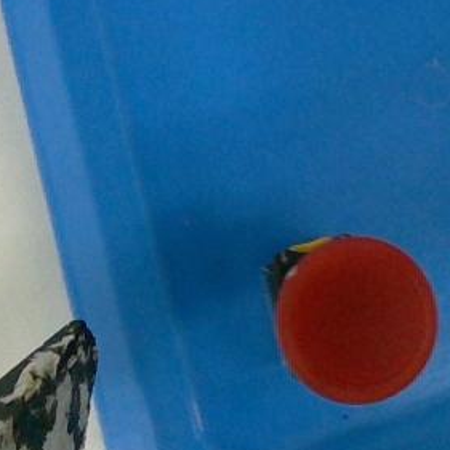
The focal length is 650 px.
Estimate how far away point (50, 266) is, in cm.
21.4
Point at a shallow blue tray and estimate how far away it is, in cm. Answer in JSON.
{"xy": [90, 277], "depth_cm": 18.7}
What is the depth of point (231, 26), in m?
0.234
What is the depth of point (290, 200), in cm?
22.7
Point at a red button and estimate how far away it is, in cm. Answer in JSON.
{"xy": [354, 317], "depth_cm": 14.9}
